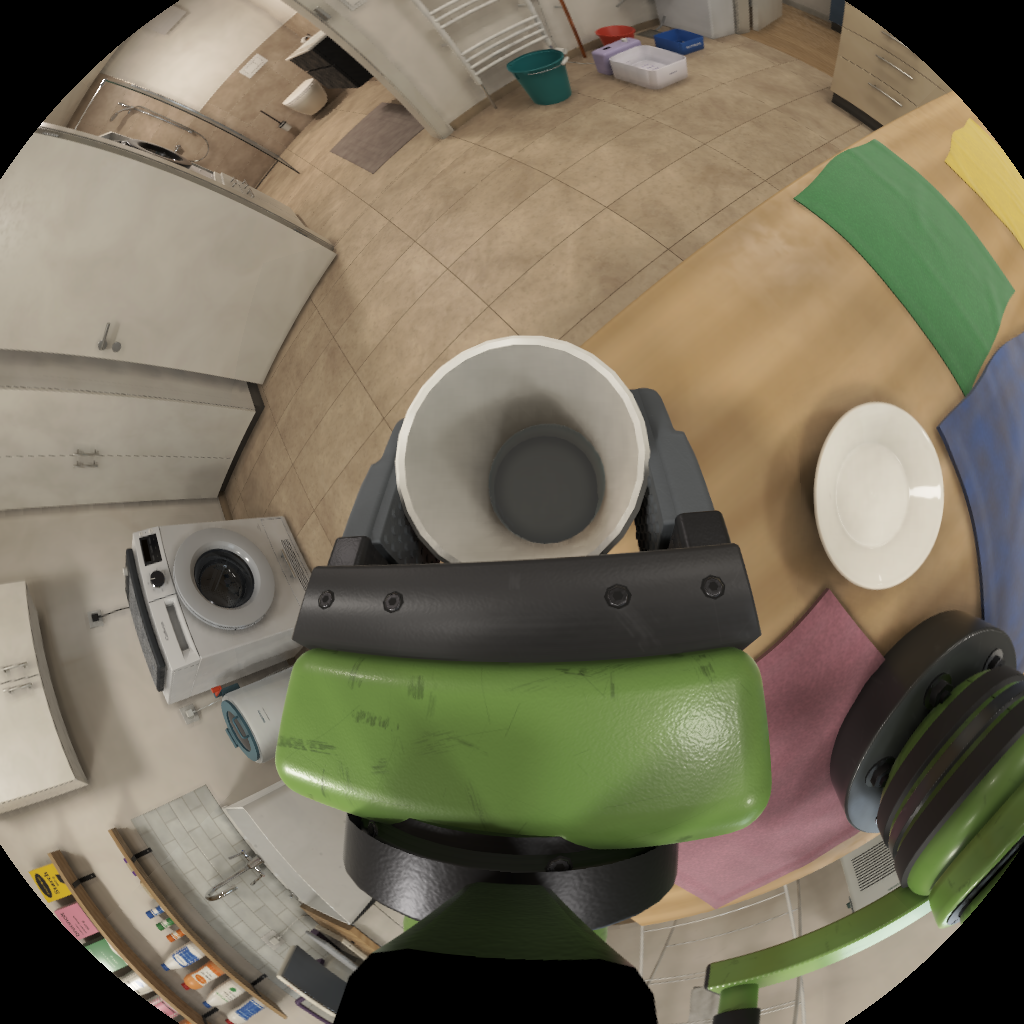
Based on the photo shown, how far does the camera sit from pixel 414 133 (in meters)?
1.295

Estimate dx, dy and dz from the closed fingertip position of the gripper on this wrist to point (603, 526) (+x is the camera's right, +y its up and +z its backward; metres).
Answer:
(0.022, -0.030, 0.017)

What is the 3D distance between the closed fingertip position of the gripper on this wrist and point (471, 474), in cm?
3.5

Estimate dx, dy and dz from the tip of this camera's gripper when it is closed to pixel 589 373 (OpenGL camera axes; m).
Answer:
(0.016, 0.014, 0.032)

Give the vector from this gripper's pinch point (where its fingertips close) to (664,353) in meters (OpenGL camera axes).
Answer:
(0.088, 0.073, -0.072)

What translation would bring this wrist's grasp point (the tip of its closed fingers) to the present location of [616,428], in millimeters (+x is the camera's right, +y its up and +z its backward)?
(26, 1, 20)

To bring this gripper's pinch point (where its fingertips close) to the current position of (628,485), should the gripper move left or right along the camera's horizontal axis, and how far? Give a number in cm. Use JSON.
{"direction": "right", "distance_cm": 2.6}

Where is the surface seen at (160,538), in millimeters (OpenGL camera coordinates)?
(-1429, -108, -1008)

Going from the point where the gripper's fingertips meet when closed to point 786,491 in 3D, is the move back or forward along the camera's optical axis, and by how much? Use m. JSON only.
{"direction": "forward", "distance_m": 0.048}

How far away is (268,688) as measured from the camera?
1225 millimetres

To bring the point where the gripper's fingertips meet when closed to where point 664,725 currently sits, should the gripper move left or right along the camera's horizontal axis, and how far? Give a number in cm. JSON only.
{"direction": "right", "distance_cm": 1.7}

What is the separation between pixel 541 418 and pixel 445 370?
0.218 ft

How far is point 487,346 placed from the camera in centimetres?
9.7

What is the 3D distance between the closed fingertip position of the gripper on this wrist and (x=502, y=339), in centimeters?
4.1

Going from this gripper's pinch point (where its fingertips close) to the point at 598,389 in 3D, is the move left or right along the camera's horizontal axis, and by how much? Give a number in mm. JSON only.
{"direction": "right", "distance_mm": 19}

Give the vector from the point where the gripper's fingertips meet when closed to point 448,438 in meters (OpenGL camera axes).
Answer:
(-0.028, 0.001, 0.004)

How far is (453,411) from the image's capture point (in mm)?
118

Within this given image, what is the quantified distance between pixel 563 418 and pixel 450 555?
83mm

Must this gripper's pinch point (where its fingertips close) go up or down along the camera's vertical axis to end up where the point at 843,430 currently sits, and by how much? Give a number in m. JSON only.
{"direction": "up", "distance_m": 0.021}

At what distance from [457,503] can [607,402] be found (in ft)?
0.210
